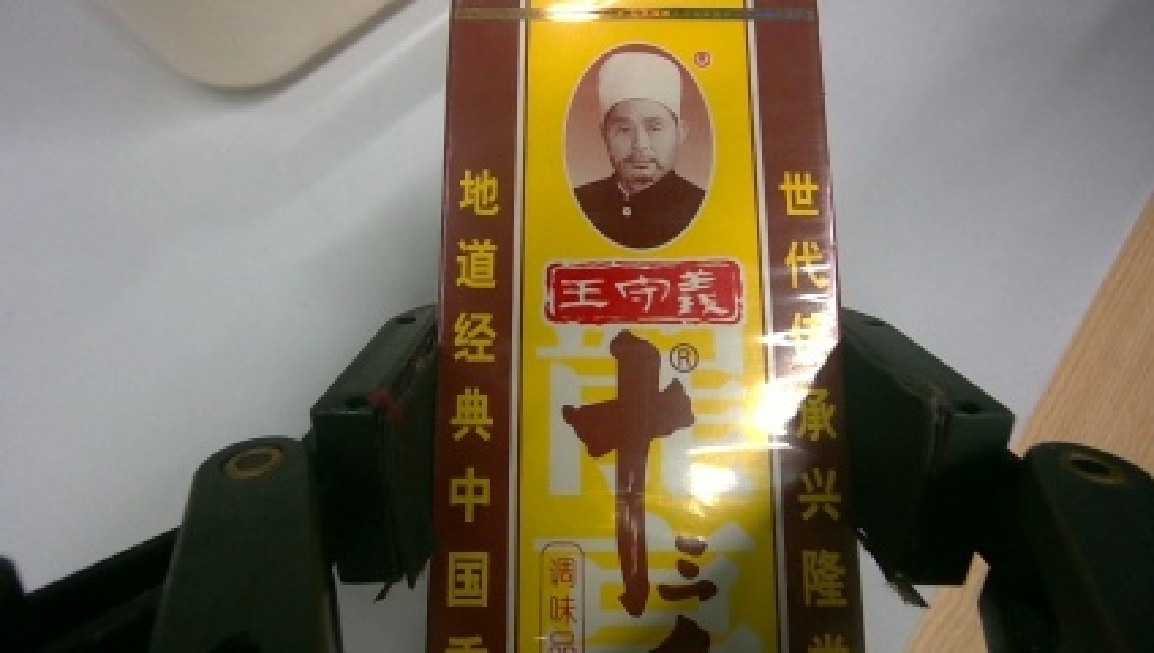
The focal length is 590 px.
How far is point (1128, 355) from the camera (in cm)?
15.9
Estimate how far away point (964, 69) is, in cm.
19.2
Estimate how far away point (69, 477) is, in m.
0.129
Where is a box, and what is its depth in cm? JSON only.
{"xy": [643, 474], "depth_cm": 7.4}
